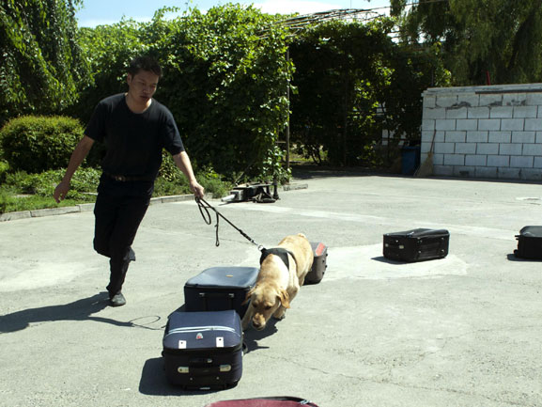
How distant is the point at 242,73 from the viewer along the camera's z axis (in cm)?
1523

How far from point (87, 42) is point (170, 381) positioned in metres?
19.4

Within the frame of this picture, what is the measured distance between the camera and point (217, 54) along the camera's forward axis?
51.3 feet

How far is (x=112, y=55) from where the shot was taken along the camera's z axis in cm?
1659

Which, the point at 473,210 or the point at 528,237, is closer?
the point at 528,237

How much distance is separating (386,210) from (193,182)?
7099 mm

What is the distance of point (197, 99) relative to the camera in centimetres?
1601

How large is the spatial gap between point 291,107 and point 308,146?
1880 mm

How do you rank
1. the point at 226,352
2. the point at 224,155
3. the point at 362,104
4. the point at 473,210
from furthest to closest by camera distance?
the point at 362,104
the point at 224,155
the point at 473,210
the point at 226,352

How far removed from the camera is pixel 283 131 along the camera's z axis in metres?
16.9

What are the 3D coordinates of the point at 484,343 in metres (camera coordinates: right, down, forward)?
(1.60, 1.05, 4.08)

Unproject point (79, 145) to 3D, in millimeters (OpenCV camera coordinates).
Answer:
(-1667, -507, 4756)

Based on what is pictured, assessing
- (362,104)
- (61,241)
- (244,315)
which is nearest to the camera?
(244,315)

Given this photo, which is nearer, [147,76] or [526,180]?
[147,76]

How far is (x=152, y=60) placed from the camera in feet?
15.2

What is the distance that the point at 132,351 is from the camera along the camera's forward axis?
4041 mm

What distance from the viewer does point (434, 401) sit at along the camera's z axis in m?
3.19

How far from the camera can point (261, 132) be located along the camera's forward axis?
15353 mm

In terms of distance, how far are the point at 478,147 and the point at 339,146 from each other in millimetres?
6061

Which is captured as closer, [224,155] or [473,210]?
[473,210]

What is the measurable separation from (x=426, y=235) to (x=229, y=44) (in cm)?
1080

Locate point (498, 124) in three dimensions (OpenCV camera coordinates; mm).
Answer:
(7903, -2743, 18921)

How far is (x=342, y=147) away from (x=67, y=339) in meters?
20.1
